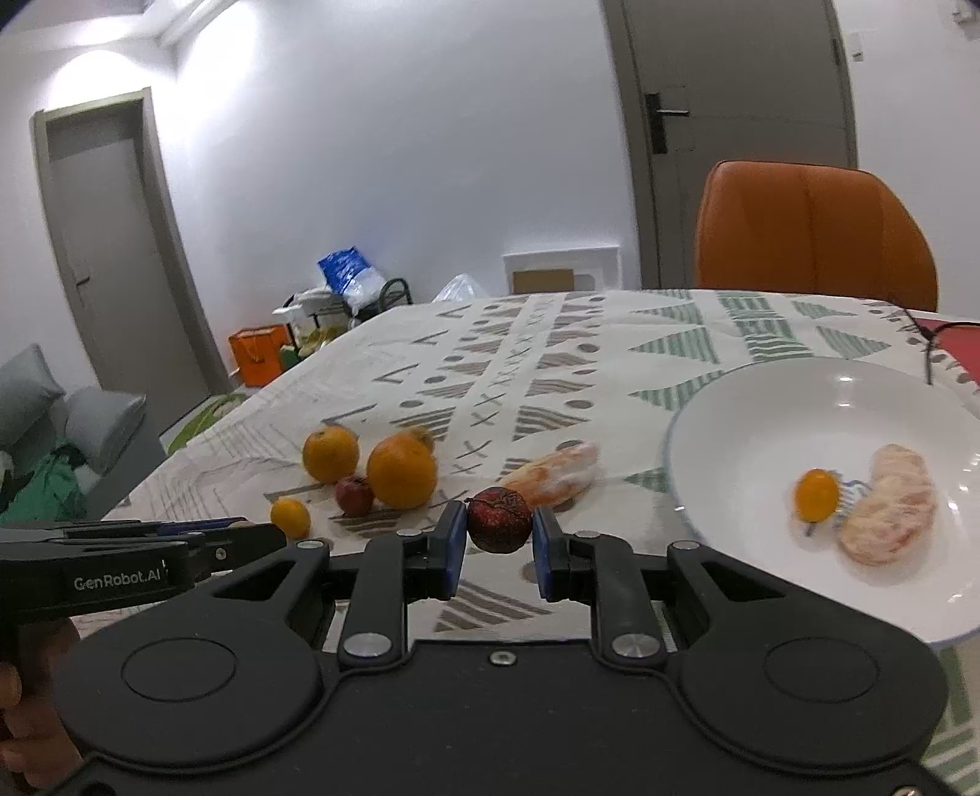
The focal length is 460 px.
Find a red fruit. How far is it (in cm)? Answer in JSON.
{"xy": [498, 515], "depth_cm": 12.9}
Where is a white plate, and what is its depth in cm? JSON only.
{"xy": [764, 424], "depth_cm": 23.3}
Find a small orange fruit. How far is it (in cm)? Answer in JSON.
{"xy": [331, 452], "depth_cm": 27.9}
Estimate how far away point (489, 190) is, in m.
1.662
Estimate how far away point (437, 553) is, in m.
0.097
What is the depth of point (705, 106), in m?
1.237
